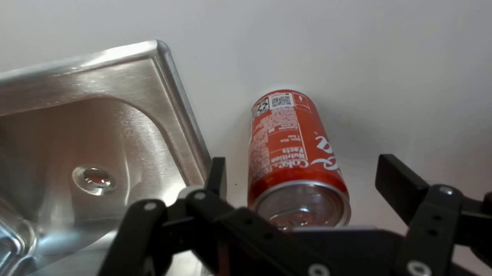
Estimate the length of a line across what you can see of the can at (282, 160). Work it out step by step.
Real size ≈ 5.0 cm
Edges: (248, 163), (335, 156)
Size in the image = √((335 − 248)² + (163 − 156)²) = 87 px
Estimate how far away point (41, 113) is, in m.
0.320
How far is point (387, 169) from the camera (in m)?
0.149
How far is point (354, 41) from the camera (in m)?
0.198
